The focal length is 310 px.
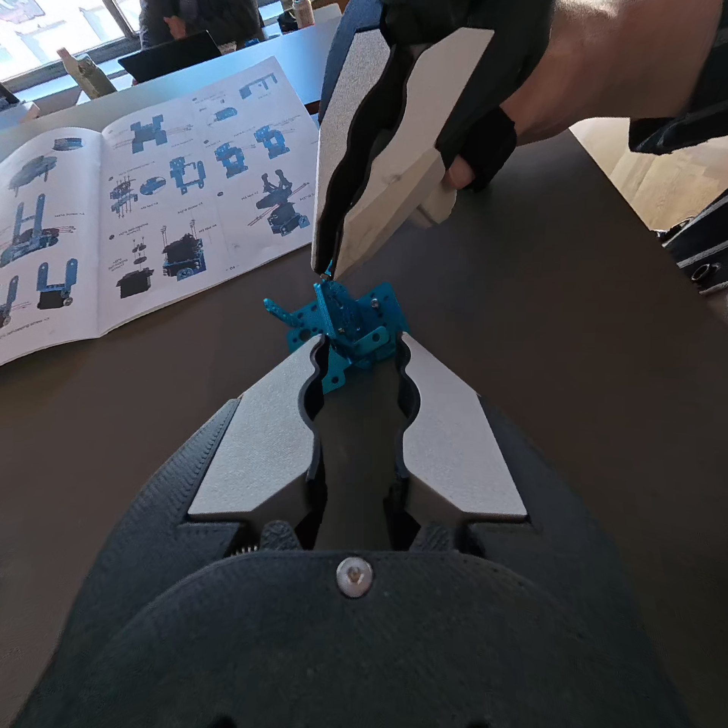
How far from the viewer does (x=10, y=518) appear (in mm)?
172

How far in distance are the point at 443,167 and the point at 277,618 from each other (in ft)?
0.47

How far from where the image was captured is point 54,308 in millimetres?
221

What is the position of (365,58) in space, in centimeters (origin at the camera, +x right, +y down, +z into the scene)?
(0.1, -12.9, 12.9)

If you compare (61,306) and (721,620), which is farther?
(61,306)

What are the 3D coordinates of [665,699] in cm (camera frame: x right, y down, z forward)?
(4.1, 4.5, 4.1)

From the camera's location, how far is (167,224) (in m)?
0.25

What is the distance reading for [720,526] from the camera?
0.385 feet

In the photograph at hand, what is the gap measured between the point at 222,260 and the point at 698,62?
0.29m

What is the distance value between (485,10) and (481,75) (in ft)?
0.08

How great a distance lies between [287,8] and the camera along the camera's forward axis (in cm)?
197.7

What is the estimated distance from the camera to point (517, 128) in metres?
0.14

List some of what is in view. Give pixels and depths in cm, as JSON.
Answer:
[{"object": "blue metal bracket assembly", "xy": [378, 311], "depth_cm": 16.7}, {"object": "small metal fastener", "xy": [325, 275], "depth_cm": 14.3}, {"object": "dark table", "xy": [551, 354], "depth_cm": 15.5}, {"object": "open instruction booklet", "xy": [157, 189], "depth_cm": 27.2}]

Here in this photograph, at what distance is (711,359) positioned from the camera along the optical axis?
141 millimetres

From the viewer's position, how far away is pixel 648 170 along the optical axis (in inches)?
56.81

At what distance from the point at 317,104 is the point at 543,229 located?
0.25m

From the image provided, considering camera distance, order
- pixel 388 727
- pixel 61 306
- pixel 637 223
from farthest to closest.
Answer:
pixel 61 306 → pixel 637 223 → pixel 388 727

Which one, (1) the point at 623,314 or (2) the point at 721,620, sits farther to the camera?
(1) the point at 623,314
